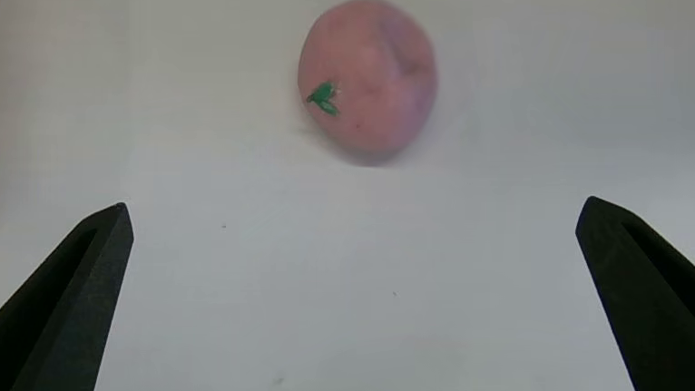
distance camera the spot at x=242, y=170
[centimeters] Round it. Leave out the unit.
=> 28
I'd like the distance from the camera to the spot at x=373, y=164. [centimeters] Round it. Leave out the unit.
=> 29
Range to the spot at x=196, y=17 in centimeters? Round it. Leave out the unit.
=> 30
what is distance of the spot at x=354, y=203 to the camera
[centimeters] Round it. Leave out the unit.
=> 28
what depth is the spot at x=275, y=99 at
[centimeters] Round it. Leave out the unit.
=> 29
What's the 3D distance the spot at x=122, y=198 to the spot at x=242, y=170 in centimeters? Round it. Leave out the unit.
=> 6
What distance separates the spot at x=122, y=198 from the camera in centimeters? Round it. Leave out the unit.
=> 27
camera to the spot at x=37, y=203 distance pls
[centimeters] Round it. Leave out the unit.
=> 26
